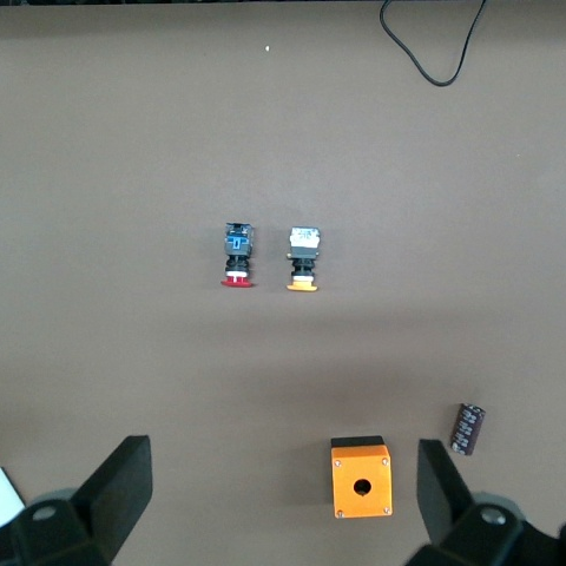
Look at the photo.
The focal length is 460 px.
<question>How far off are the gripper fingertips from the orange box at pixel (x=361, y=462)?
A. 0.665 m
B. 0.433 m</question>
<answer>B. 0.433 m</answer>
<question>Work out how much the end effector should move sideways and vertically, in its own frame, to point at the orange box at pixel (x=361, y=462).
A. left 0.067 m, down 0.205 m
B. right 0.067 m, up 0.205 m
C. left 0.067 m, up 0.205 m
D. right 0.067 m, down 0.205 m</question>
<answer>D. right 0.067 m, down 0.205 m</answer>
